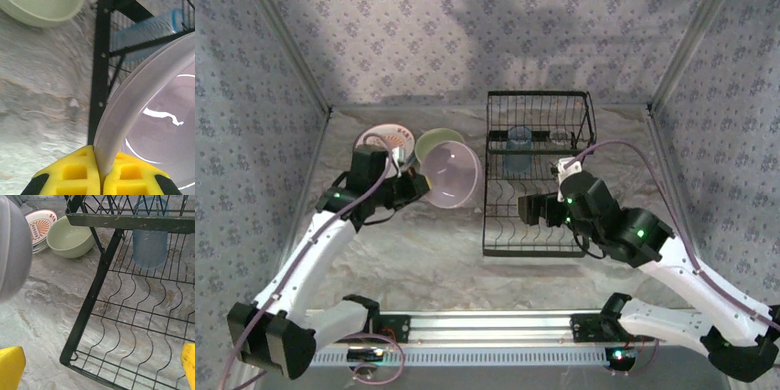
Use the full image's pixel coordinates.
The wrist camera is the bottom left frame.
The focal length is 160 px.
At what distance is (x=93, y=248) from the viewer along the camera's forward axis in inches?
20.03

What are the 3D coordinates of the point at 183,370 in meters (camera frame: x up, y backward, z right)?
(-0.152, -0.304, 0.168)

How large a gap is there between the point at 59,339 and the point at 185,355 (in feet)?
1.17

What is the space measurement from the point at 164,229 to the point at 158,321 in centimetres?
23.7

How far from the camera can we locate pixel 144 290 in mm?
400

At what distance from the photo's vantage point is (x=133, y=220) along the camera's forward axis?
181mm

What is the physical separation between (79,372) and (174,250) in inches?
15.27

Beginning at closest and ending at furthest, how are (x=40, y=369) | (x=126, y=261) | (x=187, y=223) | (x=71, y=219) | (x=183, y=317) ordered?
(x=187, y=223), (x=71, y=219), (x=183, y=317), (x=40, y=369), (x=126, y=261)

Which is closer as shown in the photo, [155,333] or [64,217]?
[155,333]

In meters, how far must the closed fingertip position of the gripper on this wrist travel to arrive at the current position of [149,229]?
0.15

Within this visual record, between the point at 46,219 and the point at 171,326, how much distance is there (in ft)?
1.81

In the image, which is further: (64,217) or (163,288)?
(64,217)

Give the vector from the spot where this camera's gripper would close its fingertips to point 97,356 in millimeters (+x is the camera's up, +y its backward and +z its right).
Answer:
(-110, -267, -2)

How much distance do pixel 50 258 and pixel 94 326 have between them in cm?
28.9

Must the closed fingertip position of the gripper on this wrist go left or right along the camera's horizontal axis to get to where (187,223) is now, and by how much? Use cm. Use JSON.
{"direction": "right", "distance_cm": 8.9}

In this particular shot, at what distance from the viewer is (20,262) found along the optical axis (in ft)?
0.62

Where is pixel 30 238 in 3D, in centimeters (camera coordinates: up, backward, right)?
(6.8, -20.3, -8.6)

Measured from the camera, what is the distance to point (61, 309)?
17.41 inches

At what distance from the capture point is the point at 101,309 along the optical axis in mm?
408

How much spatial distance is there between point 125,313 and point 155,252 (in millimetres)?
158

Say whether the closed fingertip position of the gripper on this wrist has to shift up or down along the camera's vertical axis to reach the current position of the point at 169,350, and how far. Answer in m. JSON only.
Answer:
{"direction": "down", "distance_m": 0.085}

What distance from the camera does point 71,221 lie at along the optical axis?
217mm

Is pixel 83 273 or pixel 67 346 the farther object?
pixel 83 273

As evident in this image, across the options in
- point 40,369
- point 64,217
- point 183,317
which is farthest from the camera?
point 64,217

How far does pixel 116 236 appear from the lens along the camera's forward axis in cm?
43.7

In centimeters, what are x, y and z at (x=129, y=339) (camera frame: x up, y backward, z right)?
(-10.7, -35.8, 7.2)

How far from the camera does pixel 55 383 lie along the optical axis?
359 millimetres
